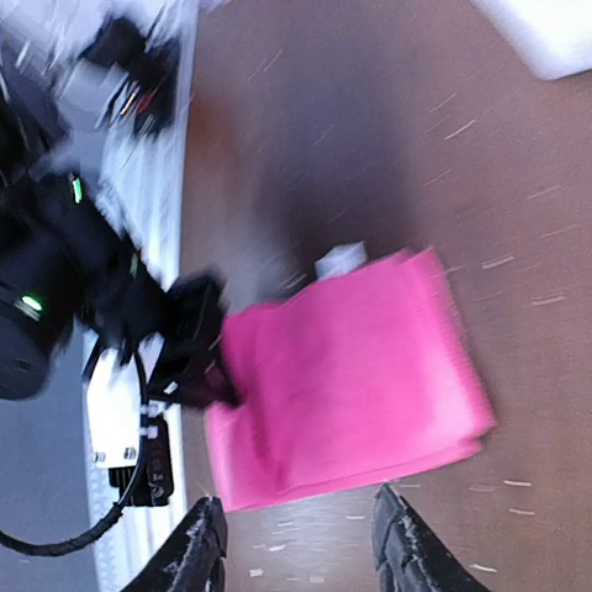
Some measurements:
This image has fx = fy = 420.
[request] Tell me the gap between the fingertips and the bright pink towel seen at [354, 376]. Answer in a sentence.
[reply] The separation between the fingertips and the bright pink towel measures 19.8 cm.
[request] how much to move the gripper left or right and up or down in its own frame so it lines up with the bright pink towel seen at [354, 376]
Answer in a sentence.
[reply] To center the bright pink towel seen at [354, 376] on the tool axis, the gripper moves 4.0 cm to the right and 8.1 cm down.
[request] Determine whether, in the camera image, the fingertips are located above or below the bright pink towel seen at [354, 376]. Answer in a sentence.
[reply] In the camera image, the fingertips are below the bright pink towel seen at [354, 376].
